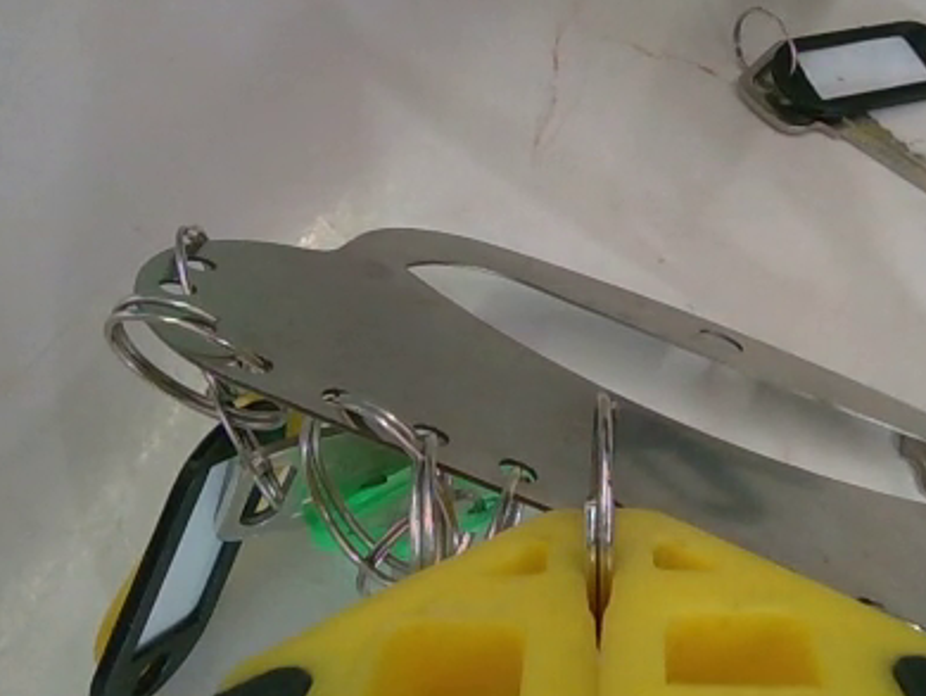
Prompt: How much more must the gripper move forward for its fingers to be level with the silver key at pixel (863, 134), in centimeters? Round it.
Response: 12 cm

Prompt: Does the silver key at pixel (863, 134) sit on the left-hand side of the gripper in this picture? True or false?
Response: False

